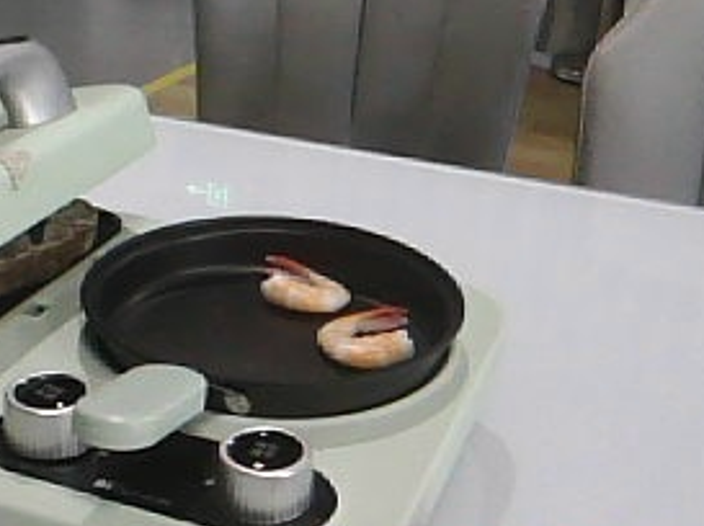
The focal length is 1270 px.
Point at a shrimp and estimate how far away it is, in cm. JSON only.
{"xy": [362, 341], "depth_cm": 53.6}
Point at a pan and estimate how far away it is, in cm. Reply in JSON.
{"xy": [174, 297], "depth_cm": 58.4}
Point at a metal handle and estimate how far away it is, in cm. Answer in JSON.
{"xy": [24, 73], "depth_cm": 54.4}
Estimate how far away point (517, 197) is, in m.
0.89
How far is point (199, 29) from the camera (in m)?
1.78
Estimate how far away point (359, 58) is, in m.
1.85
